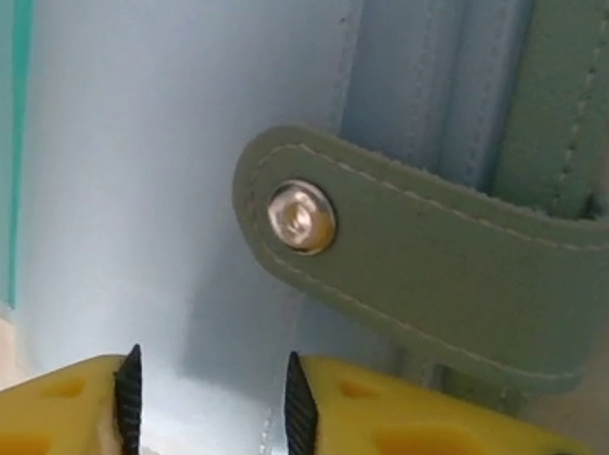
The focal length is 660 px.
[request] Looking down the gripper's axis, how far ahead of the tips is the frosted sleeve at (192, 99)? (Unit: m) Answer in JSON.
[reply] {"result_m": 0.019}
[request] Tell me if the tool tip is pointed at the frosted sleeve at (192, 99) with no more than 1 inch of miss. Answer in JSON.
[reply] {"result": false}
